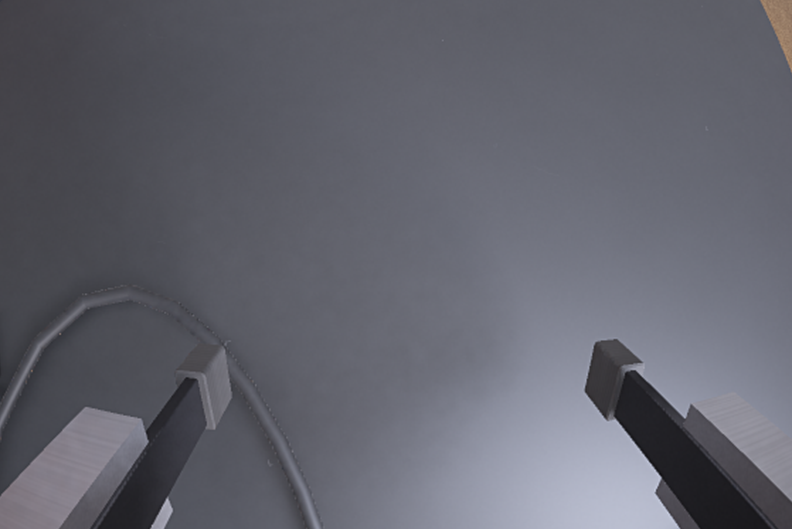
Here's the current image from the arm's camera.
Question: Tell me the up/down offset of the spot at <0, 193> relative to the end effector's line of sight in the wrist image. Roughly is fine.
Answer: Up 5 centimetres

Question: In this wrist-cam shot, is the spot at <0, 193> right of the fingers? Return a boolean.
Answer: False

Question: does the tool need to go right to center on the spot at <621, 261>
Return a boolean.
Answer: True

